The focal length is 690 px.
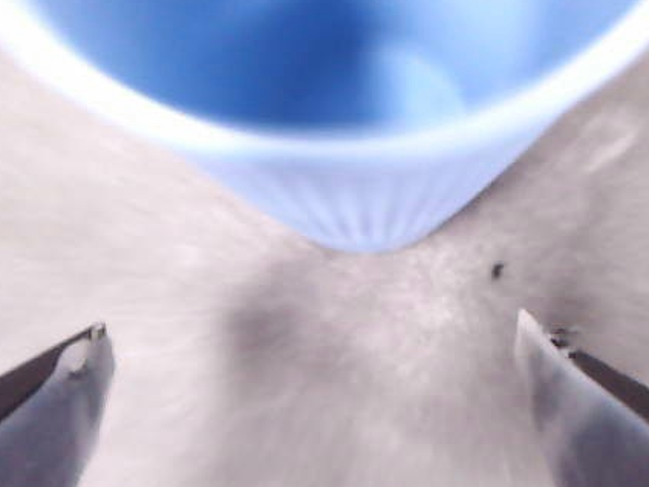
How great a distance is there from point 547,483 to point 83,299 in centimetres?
11.6

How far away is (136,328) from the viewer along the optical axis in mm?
168

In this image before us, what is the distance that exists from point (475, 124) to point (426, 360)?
3.19 inches

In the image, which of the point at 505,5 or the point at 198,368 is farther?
the point at 198,368

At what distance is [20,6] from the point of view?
8.9cm

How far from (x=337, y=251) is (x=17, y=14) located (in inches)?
3.70

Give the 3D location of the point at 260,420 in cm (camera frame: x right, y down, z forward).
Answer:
(-1.5, 4.1, 16.2)

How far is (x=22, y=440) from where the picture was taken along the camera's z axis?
9.4 cm

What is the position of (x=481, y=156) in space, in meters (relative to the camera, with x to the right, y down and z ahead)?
(0.022, -0.012, 0.098)

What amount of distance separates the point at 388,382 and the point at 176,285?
5.6 cm

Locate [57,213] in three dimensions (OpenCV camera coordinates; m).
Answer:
(-0.068, -0.008, 0.175)

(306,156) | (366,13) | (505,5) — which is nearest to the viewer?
(306,156)

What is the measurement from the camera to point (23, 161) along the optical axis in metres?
0.178

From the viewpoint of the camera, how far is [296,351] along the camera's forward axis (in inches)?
6.44

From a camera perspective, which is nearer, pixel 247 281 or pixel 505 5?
pixel 505 5

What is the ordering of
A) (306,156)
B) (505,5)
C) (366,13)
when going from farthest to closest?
1. (366,13)
2. (505,5)
3. (306,156)

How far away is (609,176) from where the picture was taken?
164 millimetres

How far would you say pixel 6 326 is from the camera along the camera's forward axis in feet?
0.561

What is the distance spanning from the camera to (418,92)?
163mm

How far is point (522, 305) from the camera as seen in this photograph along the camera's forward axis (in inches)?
6.32

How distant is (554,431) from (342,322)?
0.060m

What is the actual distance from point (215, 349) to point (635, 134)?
113mm
